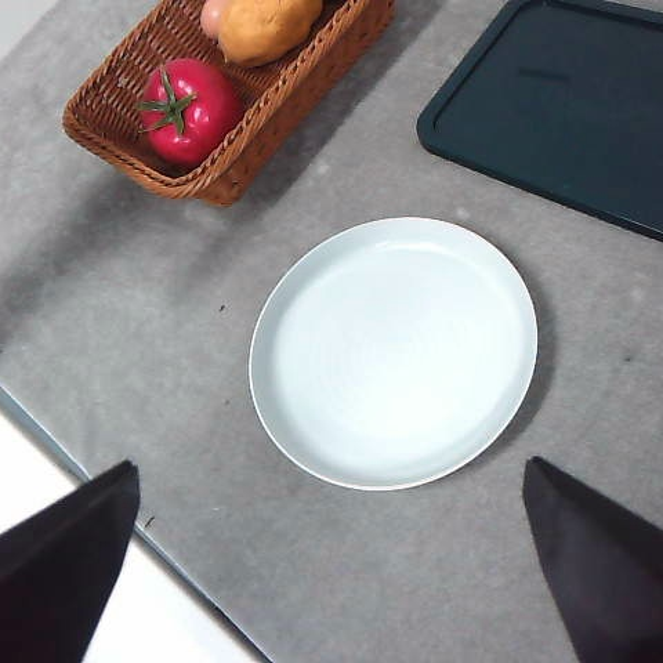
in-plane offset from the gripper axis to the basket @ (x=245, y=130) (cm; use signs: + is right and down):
(-6, -4)
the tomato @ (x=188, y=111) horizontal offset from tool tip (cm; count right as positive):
-11
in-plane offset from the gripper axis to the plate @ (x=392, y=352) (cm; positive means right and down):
(4, 9)
